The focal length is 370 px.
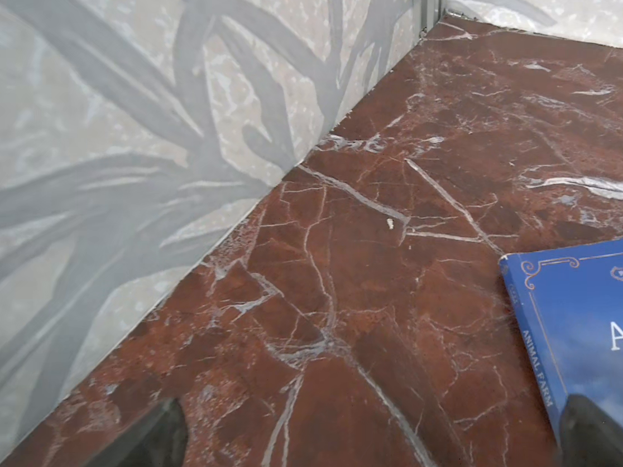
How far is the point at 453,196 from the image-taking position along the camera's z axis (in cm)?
26.1

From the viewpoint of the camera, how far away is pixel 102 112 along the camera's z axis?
0.242 m

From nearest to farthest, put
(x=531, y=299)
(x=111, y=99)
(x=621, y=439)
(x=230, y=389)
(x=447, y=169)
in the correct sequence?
(x=621, y=439), (x=531, y=299), (x=230, y=389), (x=111, y=99), (x=447, y=169)

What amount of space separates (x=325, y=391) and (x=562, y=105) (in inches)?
11.43

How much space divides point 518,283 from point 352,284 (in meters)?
0.098

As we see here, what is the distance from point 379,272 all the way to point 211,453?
0.125 meters

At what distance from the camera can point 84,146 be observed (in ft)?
0.796

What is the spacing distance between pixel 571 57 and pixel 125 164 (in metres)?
0.396

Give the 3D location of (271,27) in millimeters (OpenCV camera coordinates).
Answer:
(-31, -157, 302)

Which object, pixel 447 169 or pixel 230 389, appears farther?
pixel 447 169

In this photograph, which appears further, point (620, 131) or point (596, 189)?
point (620, 131)

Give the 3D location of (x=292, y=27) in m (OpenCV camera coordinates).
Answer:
(-0.015, -0.168, 0.319)

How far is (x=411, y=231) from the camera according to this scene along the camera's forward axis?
0.823ft

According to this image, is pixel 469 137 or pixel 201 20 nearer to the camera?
pixel 201 20

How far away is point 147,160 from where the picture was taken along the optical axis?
0.899ft

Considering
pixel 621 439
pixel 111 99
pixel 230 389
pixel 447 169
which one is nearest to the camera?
pixel 621 439

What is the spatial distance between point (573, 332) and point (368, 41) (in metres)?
0.342

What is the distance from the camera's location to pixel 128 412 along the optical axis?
0.739 ft

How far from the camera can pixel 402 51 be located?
0.463 metres

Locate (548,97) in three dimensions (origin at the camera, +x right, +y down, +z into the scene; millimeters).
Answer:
(212, -113, 299)

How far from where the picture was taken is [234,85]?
0.299 meters

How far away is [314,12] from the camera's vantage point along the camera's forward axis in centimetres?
32.8

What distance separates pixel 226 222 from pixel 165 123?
0.101 m
